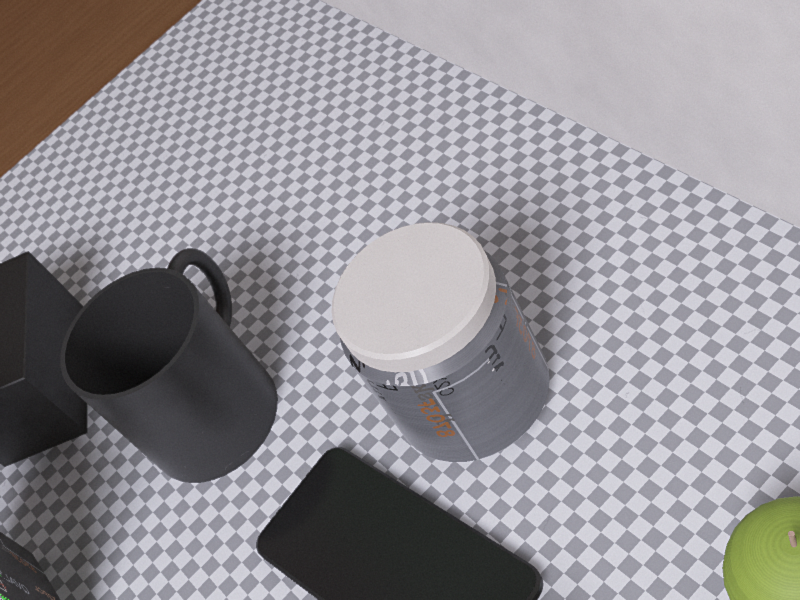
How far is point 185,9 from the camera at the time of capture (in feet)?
8.705

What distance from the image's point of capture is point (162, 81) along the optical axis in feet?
3.026

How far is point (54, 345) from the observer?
0.729 m

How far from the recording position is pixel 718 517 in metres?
0.544

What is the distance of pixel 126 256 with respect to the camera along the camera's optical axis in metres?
0.813

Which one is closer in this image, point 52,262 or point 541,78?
point 541,78

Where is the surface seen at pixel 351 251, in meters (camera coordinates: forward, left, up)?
(0.734, 0.031, 0.031)

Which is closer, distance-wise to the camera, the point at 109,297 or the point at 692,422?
the point at 692,422

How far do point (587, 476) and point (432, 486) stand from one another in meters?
0.083

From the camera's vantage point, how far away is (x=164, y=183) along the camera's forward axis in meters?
0.845

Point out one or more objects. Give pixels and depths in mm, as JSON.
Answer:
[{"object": "phone", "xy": [384, 542], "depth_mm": 592}, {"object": "mug", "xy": [193, 392], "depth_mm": 615}]

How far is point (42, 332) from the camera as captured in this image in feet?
2.363

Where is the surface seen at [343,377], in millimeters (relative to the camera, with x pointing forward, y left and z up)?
(677, 33, -45)

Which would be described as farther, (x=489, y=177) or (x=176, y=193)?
(x=176, y=193)

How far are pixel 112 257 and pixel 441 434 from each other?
1.111 feet

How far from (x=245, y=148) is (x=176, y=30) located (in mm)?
184

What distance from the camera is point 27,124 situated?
2.615m

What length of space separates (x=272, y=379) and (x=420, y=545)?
6.31 inches
